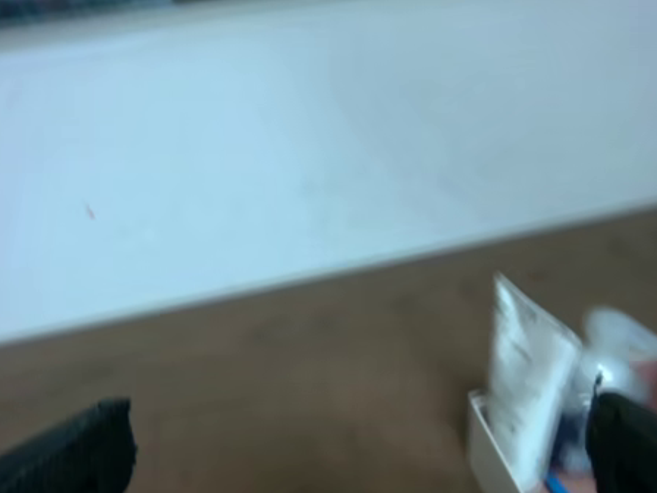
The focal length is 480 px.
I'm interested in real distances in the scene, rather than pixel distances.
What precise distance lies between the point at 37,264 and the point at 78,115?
0.214m

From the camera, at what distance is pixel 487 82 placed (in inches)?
23.55

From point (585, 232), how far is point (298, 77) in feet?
1.627

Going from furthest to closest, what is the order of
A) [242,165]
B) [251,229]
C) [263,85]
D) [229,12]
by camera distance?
[251,229], [242,165], [263,85], [229,12]

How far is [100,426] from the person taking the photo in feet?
0.276

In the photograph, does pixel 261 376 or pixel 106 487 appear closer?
pixel 106 487

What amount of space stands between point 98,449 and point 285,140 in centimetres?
53.8

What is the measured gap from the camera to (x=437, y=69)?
580 millimetres

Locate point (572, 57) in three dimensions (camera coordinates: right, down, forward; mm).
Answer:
(316, -244, 599)

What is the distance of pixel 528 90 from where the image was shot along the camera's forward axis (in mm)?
612

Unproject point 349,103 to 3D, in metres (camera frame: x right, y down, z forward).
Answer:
(0.027, -0.175, 0.585)

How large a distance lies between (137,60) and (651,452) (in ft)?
1.885

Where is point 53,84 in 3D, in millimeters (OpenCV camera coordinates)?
(-296, -175, 526)

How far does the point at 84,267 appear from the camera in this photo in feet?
2.108

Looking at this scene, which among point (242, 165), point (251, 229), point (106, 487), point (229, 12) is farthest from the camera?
point (251, 229)

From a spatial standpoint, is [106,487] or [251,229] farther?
[251,229]

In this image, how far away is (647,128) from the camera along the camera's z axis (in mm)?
672

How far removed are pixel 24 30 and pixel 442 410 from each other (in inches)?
23.79

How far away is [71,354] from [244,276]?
25.0cm

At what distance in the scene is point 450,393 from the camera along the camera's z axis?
20.08 inches

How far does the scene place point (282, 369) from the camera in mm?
576

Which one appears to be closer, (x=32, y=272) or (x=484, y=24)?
(x=484, y=24)

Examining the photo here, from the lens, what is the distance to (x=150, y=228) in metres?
0.629
